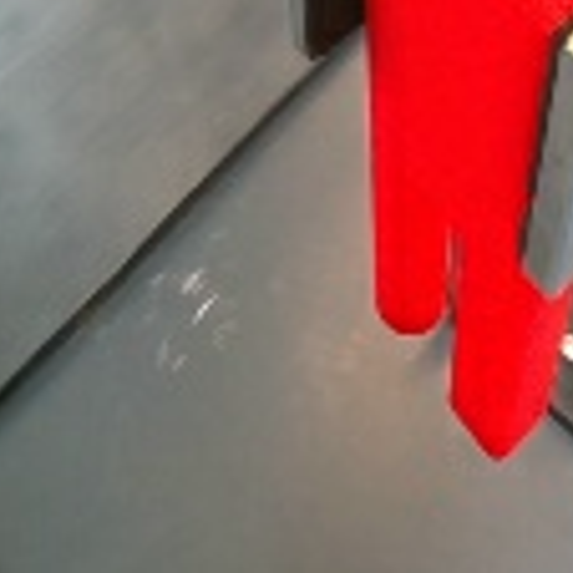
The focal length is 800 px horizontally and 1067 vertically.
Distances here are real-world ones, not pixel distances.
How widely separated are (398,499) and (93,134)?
200mm

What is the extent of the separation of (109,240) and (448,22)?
300 mm

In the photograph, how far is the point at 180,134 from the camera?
42.5cm

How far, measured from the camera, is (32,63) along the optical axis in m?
0.396

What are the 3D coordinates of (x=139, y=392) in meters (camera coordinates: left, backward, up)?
(0.068, -0.389, -0.038)

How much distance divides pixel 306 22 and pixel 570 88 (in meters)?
0.062

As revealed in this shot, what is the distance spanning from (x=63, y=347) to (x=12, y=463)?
0.049m

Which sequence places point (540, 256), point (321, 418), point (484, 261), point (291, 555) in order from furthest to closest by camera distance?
point (321, 418), point (291, 555), point (484, 261), point (540, 256)

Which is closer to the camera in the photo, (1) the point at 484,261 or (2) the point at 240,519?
(1) the point at 484,261

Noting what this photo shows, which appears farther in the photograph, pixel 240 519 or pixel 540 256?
pixel 240 519

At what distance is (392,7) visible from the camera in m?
0.146

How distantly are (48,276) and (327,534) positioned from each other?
0.164 metres

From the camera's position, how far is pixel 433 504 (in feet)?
1.135

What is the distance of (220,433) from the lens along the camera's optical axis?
0.374m

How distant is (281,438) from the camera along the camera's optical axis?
0.369m

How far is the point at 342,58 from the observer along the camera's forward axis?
1.564 feet

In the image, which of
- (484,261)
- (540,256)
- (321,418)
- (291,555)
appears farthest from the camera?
(321,418)

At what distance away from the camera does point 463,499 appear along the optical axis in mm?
345

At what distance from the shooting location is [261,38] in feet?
1.461

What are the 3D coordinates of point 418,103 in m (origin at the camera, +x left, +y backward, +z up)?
(-0.026, -0.153, 0.027)

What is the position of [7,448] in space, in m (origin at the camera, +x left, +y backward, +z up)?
(0.127, -0.385, -0.056)

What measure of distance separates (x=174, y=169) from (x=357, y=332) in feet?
0.381
